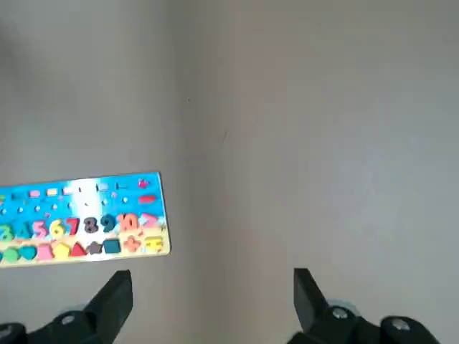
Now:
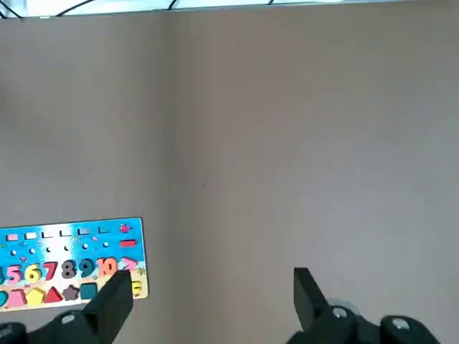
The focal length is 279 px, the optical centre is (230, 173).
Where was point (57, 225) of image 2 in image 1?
[76, 181]
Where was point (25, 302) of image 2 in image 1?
[53, 256]
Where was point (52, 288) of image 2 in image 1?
[77, 243]
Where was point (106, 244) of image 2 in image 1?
[125, 199]
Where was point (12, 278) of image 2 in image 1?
[39, 233]
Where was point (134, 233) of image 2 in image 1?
[153, 189]
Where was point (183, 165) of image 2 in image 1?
[202, 115]
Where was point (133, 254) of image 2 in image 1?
[153, 210]
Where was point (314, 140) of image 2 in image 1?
[349, 82]
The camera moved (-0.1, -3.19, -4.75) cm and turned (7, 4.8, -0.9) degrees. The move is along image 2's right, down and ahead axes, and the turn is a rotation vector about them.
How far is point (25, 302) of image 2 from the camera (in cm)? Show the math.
Match in image 1: (53, 256)
Lens distortion: small
Without the rotation = (53, 256) rotated by (-7, -4.8, 0.9) degrees = (7, 298)
Shift in x = 7 - 25 = -18 px
Pixels from centre = 7 - 230 = -223 px
Depth = (focal length * move right - pixels from centre * move ahead) / shift = (279 * (-0.1) - (-223) * (-4.75)) / (-18) = (-27.9 - 1059.25) / (-18) = -1087.15 / (-18) = 60.4 cm
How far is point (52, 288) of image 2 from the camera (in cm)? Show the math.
Match in image 1: (77, 243)
Lens distortion: small
Without the rotation = (77, 243) rotated by (-7, -4.8, 0.9) degrees = (36, 283)
Shift in x = 36 - 52 = -16 px
Pixels from centre = 36 - 230 = -194 px
Depth = (focal length * move right - pixels from centre * move ahead) / shift = (279 * (-0.1) - (-194) * (-4.75)) / (-16) = (-27.9 - 921.5) / (-16) = -949.4 / (-16) = 59.3 cm
